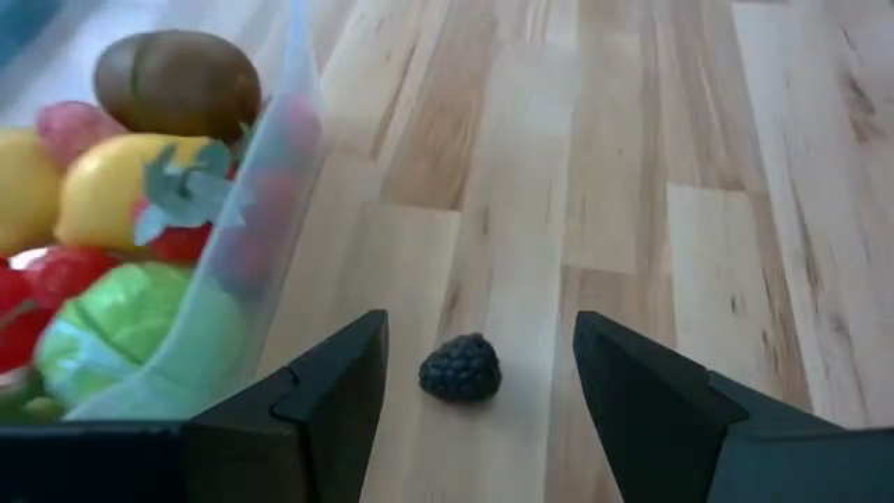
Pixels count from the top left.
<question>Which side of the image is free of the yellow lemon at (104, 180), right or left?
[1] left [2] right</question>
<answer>2</answer>
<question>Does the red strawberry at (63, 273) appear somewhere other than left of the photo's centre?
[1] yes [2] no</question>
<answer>2</answer>
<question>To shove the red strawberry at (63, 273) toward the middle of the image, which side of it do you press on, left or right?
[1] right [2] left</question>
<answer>2</answer>
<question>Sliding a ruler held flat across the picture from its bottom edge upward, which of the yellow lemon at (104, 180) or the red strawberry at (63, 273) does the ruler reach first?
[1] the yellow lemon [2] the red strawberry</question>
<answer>2</answer>
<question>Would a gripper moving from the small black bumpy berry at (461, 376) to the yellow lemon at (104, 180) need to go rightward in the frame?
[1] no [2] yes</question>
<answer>1</answer>
